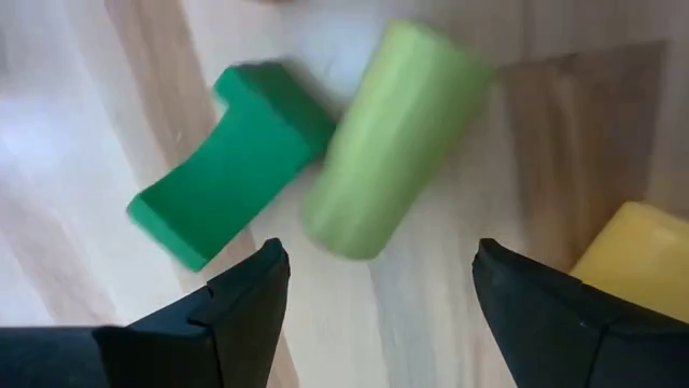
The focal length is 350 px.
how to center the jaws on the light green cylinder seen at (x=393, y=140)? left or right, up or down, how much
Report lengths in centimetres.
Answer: 0.1 cm to the right, then 4.0 cm up
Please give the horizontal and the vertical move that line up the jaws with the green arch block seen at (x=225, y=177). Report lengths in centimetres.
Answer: 4.4 cm to the left, then 2.7 cm up
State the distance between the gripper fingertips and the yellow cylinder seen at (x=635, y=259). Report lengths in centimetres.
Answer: about 6.9 cm
